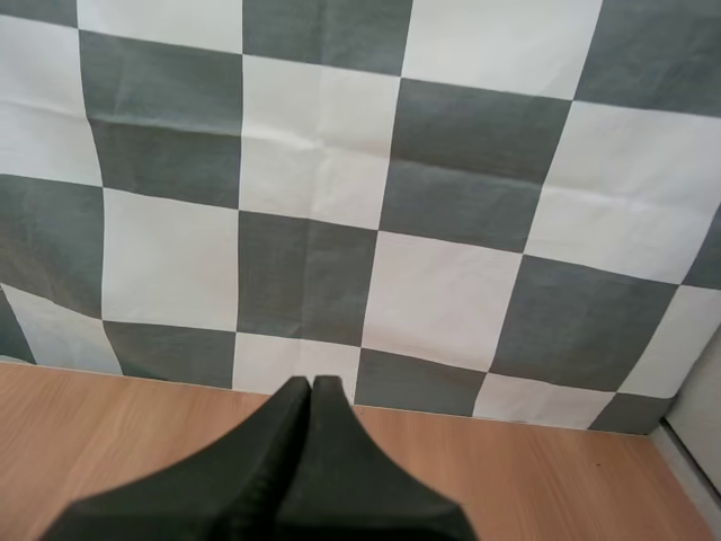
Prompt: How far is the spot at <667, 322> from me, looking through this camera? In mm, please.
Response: About 474 millimetres.

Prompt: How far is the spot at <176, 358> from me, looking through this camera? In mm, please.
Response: About 547 millimetres.

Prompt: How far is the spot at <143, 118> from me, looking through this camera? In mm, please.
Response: About 446 millimetres.

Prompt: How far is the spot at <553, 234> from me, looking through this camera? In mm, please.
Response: About 452 millimetres.

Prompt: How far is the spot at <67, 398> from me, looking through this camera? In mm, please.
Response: About 510 millimetres.

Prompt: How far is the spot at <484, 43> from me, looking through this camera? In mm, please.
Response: About 389 millimetres.

